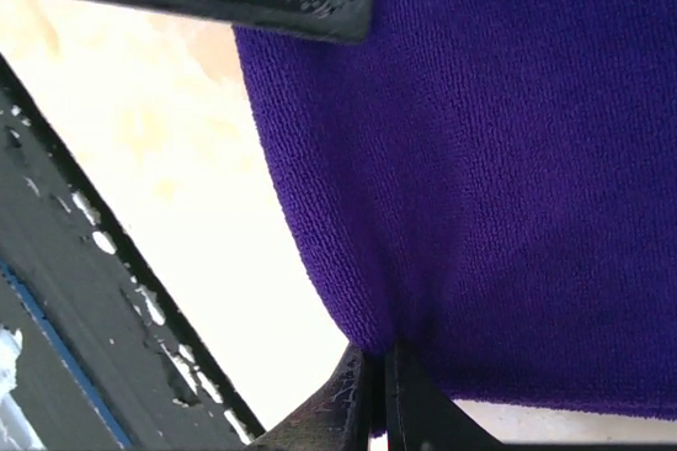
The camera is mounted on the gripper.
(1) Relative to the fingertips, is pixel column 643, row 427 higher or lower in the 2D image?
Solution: Pixel column 643, row 427 is lower in the 2D image.
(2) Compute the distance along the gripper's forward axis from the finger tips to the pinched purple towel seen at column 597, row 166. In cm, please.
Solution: Approx. 1.1 cm.
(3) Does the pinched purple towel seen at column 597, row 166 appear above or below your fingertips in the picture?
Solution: The pinched purple towel seen at column 597, row 166 appears above the fingertips in the picture.
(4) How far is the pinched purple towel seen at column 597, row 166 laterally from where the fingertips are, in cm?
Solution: 4.7 cm right, approximately.
